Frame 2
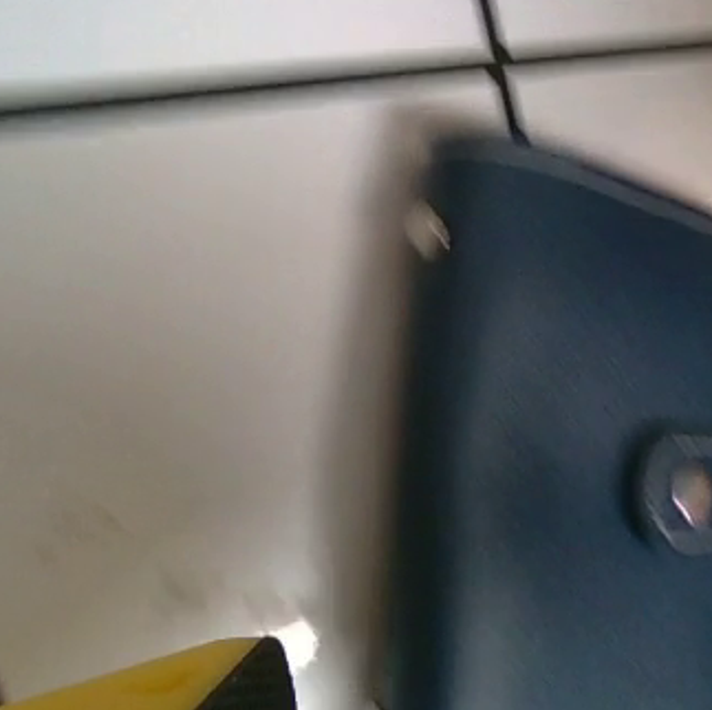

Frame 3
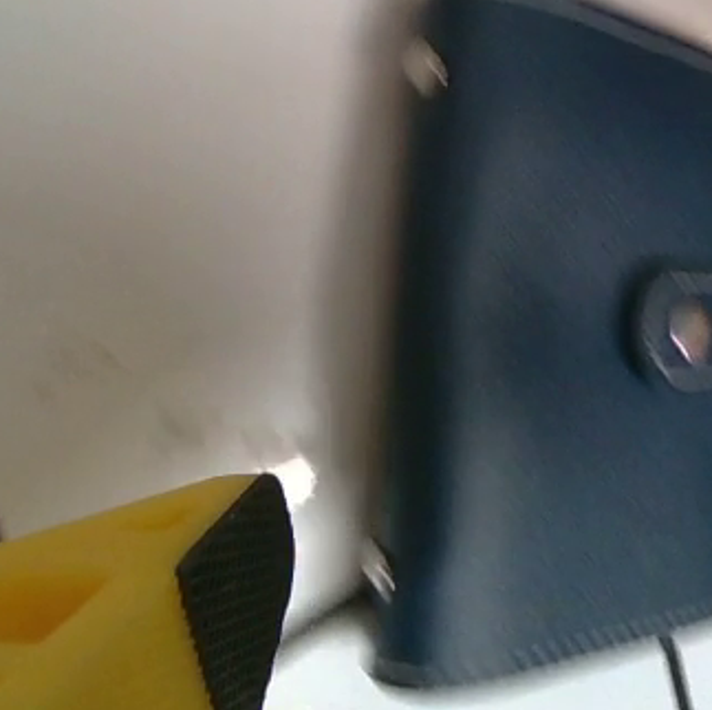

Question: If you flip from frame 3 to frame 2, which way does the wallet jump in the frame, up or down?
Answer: Down

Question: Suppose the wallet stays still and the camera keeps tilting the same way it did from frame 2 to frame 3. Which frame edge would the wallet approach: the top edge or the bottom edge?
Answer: The top edge

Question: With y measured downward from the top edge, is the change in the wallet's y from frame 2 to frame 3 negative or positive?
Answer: Negative

